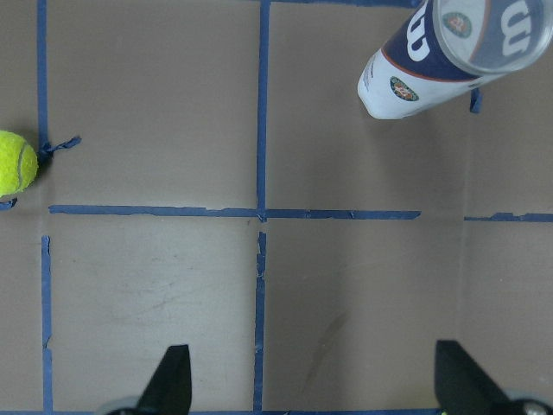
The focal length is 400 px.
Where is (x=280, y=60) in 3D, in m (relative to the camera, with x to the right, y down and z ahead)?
(0.000, -0.163, 0.445)

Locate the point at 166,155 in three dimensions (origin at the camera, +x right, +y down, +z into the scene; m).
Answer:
(-0.127, -0.058, 0.447)

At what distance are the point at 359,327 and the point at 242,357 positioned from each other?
0.464 feet

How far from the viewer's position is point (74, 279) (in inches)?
17.76

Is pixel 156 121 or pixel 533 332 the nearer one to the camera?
pixel 156 121

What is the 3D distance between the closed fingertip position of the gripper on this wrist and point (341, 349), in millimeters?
337

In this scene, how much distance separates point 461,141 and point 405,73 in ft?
0.60

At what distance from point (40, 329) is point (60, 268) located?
0.07m

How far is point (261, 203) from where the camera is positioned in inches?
17.95

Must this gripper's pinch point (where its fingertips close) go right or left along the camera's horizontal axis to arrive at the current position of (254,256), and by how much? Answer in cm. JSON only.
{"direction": "left", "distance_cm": 4.2}

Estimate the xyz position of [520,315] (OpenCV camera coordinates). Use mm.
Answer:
(290, 131, 481)

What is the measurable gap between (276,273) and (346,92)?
0.22m

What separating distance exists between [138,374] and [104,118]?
0.29 m

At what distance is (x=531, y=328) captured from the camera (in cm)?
48.3

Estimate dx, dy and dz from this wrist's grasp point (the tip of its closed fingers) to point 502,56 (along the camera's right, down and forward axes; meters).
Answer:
(0.126, -0.152, 0.087)

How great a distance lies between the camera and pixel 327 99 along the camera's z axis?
17.78 inches

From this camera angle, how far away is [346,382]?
1.562 feet

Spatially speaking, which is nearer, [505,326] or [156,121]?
[156,121]

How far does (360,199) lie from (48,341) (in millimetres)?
392

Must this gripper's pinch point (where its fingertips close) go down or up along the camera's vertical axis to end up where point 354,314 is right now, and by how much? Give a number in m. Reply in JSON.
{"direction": "down", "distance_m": 0.068}

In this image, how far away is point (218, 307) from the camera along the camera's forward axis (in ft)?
1.52

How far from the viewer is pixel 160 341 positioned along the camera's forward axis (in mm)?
461

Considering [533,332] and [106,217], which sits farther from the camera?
[533,332]

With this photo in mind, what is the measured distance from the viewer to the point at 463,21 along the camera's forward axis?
0.25 metres

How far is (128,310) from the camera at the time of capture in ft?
1.50
